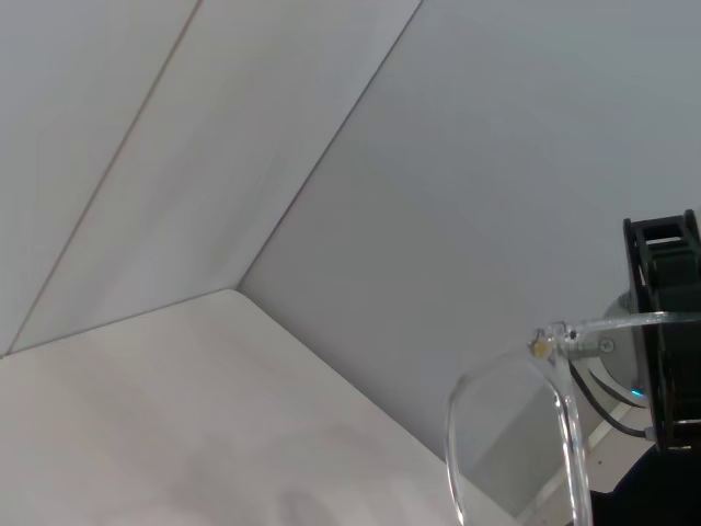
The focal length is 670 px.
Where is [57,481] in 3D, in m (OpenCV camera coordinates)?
(-0.193, 0.145, 0.456)

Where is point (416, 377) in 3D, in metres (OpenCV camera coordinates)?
(0.089, 0.133, 0.803)

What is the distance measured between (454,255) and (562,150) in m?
0.162

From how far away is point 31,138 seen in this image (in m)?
0.381

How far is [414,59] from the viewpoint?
2.439ft

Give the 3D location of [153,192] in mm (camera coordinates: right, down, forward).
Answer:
(-151, -59, 534)

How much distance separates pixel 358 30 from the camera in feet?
2.125

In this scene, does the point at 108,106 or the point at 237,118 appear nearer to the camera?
the point at 108,106

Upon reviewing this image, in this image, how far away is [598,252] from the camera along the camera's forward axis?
0.727m

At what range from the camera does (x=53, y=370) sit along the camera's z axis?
1.766 ft

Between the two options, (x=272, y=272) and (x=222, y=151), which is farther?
(x=272, y=272)

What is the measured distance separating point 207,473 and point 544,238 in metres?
0.432

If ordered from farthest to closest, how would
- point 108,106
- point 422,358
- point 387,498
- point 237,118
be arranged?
point 422,358 → point 387,498 → point 237,118 → point 108,106

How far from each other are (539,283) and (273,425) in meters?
0.331

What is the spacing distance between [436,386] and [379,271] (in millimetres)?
154

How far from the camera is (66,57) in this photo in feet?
1.192

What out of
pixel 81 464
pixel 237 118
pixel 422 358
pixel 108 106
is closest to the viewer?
pixel 108 106

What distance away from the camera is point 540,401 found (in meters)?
0.765

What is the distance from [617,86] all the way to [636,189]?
0.359 feet

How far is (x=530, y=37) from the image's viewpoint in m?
0.715

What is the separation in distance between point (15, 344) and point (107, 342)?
0.311 ft

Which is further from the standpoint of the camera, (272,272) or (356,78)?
(272,272)

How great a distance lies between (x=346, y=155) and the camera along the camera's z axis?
30.73 inches
